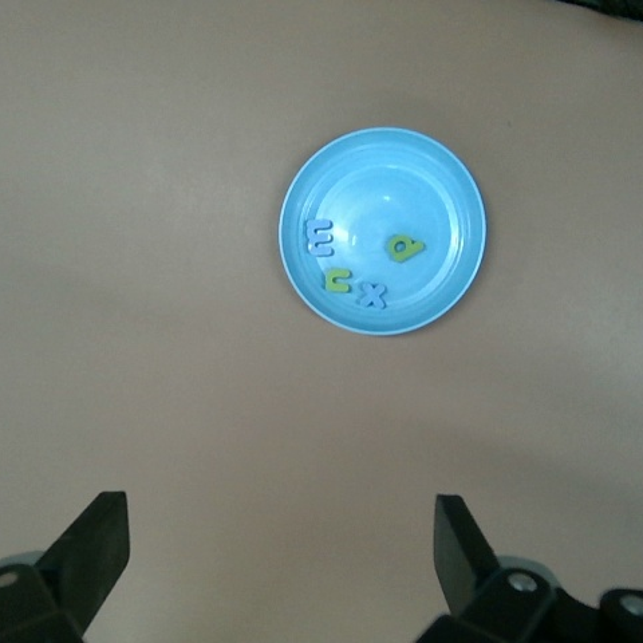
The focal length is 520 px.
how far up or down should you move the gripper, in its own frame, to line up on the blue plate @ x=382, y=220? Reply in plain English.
Shift 13.8 centimeters up to line up.
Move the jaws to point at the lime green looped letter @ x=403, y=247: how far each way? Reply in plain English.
Move 10.0 centimeters to the right and 11.1 centimeters up to align with the lime green looped letter @ x=403, y=247.
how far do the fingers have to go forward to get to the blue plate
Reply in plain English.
37.2 centimeters ahead.
